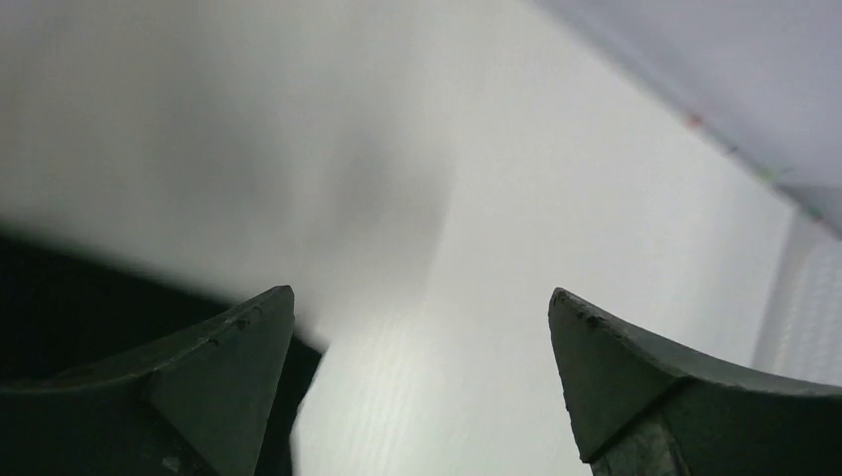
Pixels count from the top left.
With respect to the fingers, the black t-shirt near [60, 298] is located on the left.
